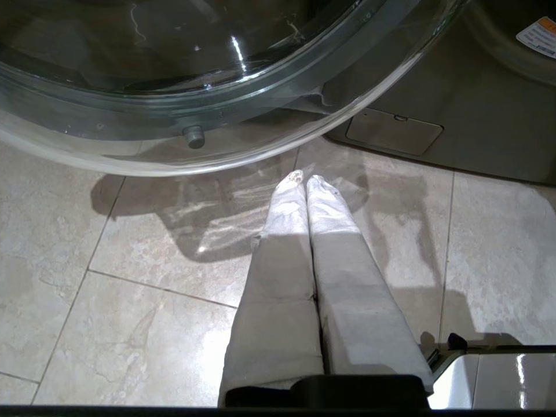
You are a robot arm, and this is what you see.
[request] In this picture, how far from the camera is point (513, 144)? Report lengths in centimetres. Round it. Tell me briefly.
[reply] 69 centimeters, roughly.
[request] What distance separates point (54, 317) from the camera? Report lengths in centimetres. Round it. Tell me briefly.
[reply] 66 centimeters or so.
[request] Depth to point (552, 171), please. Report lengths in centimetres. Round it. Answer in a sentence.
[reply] Its depth is about 75 centimeters.
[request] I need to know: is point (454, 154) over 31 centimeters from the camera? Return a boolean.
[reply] True
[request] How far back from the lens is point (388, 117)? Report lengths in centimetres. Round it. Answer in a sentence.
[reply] It's 69 centimeters away.
